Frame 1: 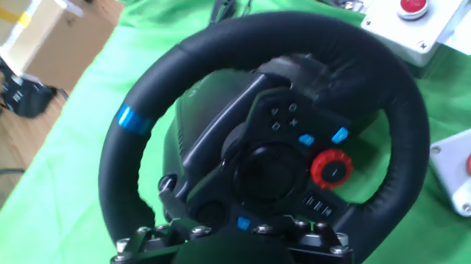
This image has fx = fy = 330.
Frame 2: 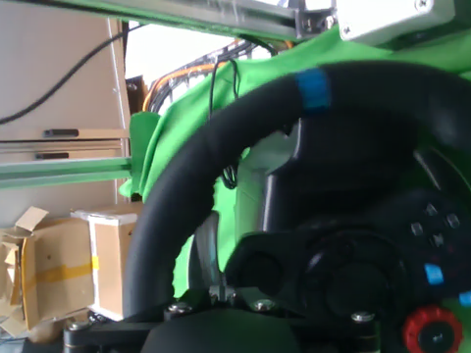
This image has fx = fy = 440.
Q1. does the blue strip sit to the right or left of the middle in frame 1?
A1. left

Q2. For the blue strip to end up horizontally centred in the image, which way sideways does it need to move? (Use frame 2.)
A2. left

